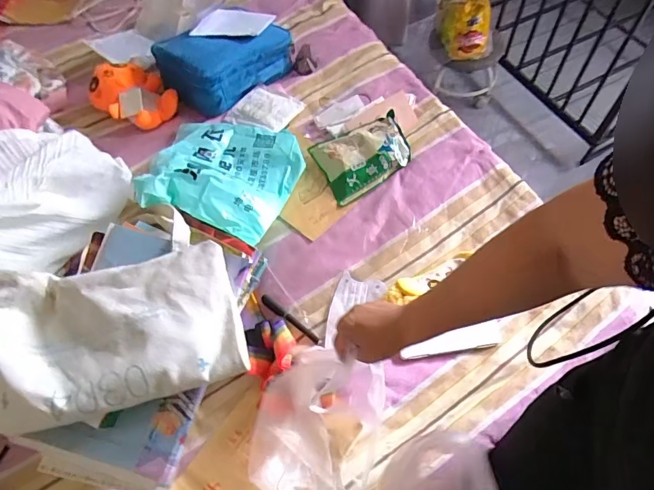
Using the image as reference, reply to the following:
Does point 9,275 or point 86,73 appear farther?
point 86,73

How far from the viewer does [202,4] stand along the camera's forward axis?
120.6 cm

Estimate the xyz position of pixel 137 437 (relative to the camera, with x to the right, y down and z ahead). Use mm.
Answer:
(-238, 245, 576)

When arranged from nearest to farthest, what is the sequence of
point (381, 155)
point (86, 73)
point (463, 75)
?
point (381, 155), point (86, 73), point (463, 75)

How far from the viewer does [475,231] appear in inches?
33.68

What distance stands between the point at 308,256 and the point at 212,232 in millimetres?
177

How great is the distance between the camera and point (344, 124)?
978 mm

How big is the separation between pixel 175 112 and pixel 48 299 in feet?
2.000

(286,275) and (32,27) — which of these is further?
(32,27)

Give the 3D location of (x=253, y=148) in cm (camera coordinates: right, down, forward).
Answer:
(-14.9, -20.2, 94.1)

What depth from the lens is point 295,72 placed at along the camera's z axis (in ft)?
3.687

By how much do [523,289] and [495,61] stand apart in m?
1.542

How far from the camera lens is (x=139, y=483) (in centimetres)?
56.0

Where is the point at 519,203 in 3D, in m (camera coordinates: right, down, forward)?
(0.399, -0.085, 0.874)

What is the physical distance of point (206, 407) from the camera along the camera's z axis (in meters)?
0.726

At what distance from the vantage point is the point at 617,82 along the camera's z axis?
157.3 centimetres

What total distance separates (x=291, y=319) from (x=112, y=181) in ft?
1.537

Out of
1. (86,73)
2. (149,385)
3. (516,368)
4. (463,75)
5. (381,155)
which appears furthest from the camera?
(463,75)

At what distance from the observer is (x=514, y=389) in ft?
2.261

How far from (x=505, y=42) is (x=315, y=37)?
0.893 m

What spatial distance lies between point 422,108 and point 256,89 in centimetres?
39.7

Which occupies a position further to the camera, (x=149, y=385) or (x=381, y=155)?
(x=381, y=155)

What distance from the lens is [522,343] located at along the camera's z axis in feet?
2.344
